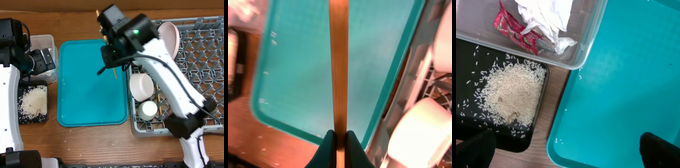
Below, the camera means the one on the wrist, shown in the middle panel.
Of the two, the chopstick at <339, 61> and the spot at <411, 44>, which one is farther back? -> spot at <411, 44>
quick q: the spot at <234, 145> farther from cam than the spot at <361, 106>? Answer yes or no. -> yes
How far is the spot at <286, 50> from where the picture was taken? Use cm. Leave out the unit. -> 34.9
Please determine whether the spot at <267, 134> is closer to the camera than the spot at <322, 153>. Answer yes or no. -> no
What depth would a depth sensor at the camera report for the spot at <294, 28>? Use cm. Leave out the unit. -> 33.7
